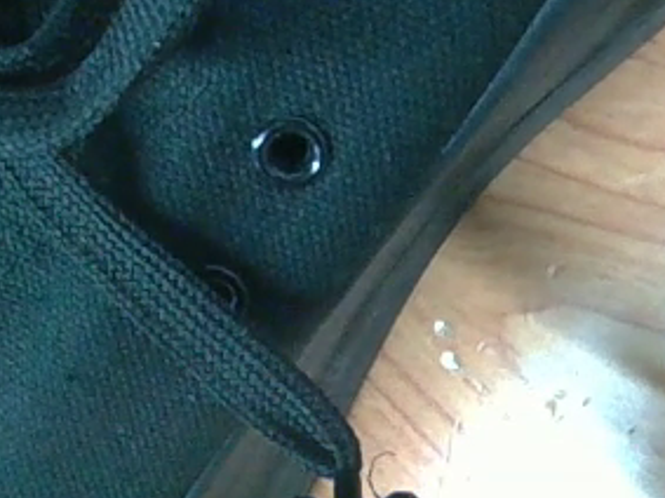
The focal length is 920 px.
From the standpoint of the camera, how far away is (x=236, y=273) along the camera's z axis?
104 millimetres

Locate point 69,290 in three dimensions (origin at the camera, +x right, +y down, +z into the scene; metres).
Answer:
(-0.030, 0.005, 0.106)

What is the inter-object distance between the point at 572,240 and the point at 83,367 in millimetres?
64

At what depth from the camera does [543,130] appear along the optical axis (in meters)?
0.123

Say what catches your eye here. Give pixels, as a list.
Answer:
- lace [175,325]

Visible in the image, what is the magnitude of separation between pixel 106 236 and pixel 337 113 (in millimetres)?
28

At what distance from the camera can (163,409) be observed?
0.377ft

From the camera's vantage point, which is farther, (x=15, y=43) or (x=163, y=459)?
(x=163, y=459)

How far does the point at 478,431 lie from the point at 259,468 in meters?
0.031

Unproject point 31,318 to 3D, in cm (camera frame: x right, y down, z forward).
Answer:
(-3.5, 0.8, 10.8)

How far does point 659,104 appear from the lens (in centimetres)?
11.2

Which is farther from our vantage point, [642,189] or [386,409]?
[386,409]

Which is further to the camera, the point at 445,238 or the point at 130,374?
the point at 445,238

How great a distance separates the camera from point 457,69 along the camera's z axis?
93mm

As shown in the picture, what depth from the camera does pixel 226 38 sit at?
0.093 meters

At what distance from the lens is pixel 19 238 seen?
0.104 m

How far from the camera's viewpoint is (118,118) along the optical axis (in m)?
0.097
